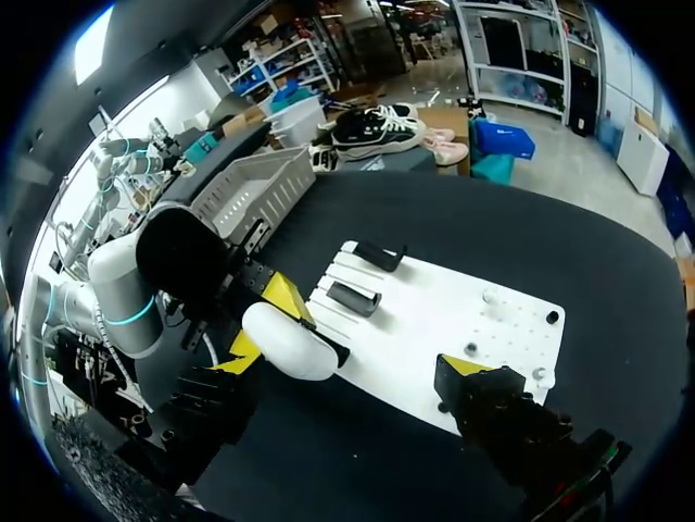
Query: Of the spot at [478, 388] and the spot at [245, 134], which is a longer way from the camera?
Result: the spot at [245, 134]
Query: The spot at [184, 175] farther than the spot at [272, 170] by? A rough figure will do.
Result: 27 inches
Query: Estimate, in the real 3D scene, the distance from the spot at [478, 388] to the spot at [184, 175]. A rough figure will do.
Result: 72 inches
Query: What's the length of the vector from the spot at [474, 157] to the spot at [188, 323]? A rough figure will do.
Result: 55 inches
Query: Need depth of the spot at [188, 323] from the camera. A rough figure will do.
Result: 15 inches
Query: Report the point-to-point distance between the spot at [272, 170] and the spot at [310, 389]. A rough figure will do.
Result: 20 inches
Query: Find the depth of the spot at [310, 389]. A rough figure will do.
Result: 9 inches
